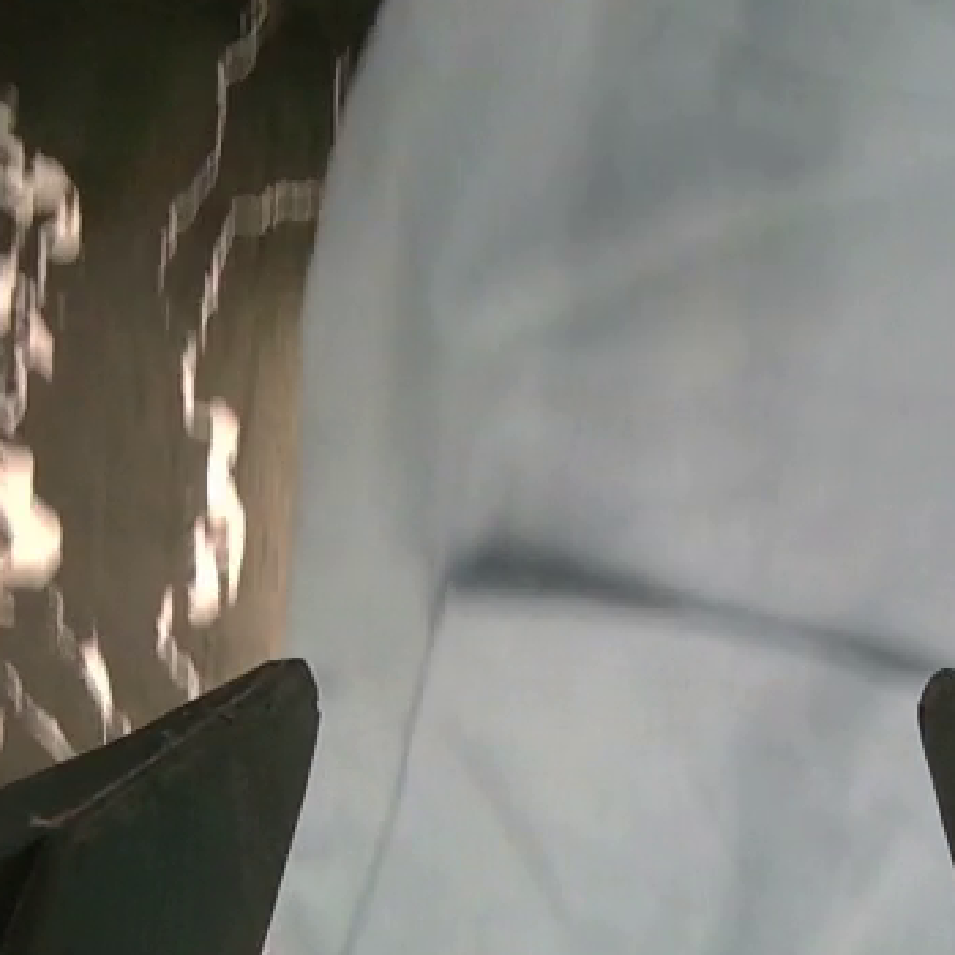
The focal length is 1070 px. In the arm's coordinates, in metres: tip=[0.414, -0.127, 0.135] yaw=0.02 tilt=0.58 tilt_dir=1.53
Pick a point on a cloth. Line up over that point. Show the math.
Cloth: at (844, 296)
Where the gripper would land: (609, 501)
Gap right in the image ≈ 0.055 m
Gap up in the image ≈ 0.050 m
Image right, in the arm's axes = (cos(yaw), sin(yaw)) = (cos(0.02), sin(0.02)) = (1.000, 0.020)
Image up, in the arm's axes = (-sin(yaw), cos(yaw)) = (-0.020, 1.000)
Move = gap right × image right + gap up × image up = 0.055 × (1.000, 0.020) + 0.050 × (-0.020, 1.000) = (0.054, 0.051) m
Goal = tip + move = (0.414, -0.127) + (0.054, 0.051) = (0.468, -0.076) m
Distance to move = √(0.054² + 0.051²) = 0.074 m
Lined up before moving (within 0.02 m)? 0.074 ≥ 0.02, so no
